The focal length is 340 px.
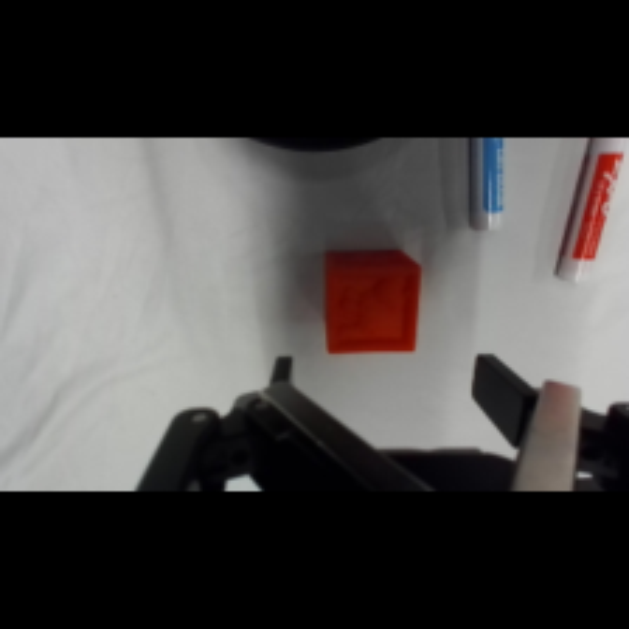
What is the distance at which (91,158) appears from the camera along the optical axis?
0.221 meters

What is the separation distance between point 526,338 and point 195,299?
0.834ft

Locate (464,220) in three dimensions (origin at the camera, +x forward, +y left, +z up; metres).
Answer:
(0.234, -0.102, 0.068)

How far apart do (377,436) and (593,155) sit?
9.92 inches

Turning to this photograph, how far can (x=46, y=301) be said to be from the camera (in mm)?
253

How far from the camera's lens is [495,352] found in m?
0.266

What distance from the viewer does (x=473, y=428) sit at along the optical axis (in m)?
0.289

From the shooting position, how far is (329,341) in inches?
8.42

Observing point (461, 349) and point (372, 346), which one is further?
point (461, 349)

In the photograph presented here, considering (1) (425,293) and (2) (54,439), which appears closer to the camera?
(1) (425,293)

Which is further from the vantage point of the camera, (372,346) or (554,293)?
(554,293)

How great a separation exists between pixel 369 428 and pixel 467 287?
140 mm

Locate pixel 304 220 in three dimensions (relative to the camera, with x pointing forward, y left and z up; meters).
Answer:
(0.234, 0.008, 0.068)

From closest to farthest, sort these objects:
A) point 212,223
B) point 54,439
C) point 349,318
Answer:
point 349,318
point 212,223
point 54,439

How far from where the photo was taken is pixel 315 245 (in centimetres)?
23.9

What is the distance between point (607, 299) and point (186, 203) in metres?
0.311

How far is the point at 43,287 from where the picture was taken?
25.0cm

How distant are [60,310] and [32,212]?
0.071 metres

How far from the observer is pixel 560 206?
23.0 centimetres

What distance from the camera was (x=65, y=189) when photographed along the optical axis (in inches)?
8.96

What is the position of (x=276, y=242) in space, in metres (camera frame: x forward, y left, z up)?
(0.239, 0.028, 0.054)

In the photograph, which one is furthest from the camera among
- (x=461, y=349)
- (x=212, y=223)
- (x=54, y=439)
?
(x=54, y=439)

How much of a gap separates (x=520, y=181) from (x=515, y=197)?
0.42 inches
